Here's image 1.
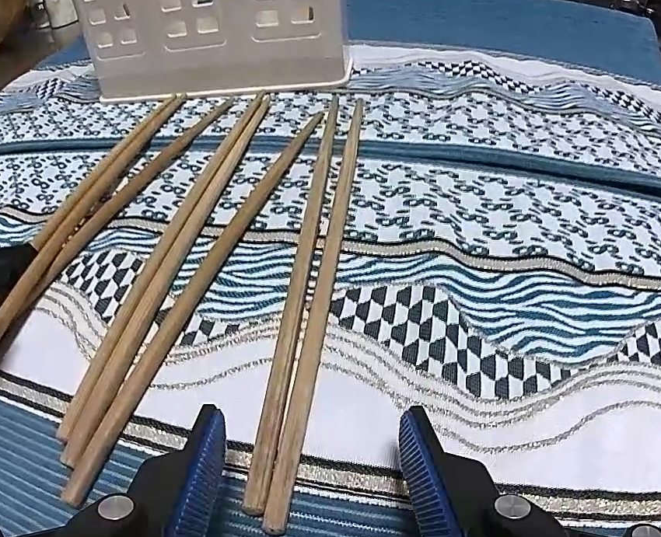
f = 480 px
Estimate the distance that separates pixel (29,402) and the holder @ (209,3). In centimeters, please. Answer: 24.9
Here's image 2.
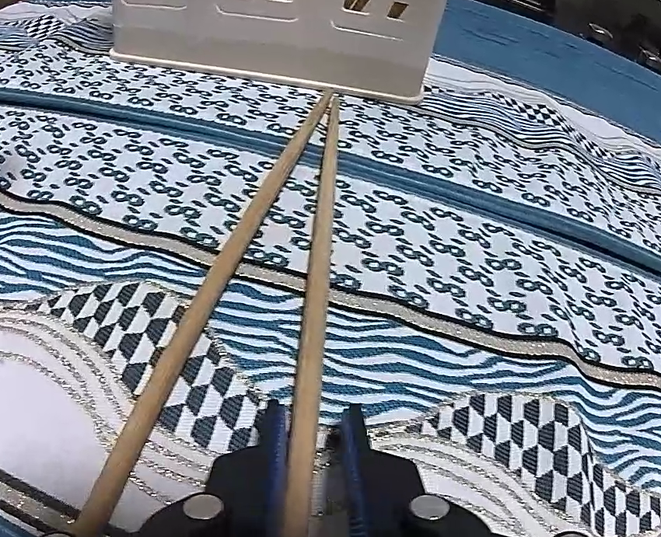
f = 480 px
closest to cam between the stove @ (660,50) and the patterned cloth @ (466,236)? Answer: patterned cloth
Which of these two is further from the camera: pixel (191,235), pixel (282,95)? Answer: pixel (282,95)
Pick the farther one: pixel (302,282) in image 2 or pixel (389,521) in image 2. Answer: pixel (302,282) in image 2
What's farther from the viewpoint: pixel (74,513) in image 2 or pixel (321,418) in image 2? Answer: pixel (321,418) in image 2
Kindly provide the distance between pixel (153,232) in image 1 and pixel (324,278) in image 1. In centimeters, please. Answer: 9.0
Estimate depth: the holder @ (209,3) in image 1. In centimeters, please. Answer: 26.3
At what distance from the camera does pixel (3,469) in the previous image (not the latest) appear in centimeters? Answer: 13.4
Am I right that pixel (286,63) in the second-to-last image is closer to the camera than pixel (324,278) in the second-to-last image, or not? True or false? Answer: False
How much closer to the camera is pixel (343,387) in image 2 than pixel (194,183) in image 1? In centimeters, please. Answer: 10.7
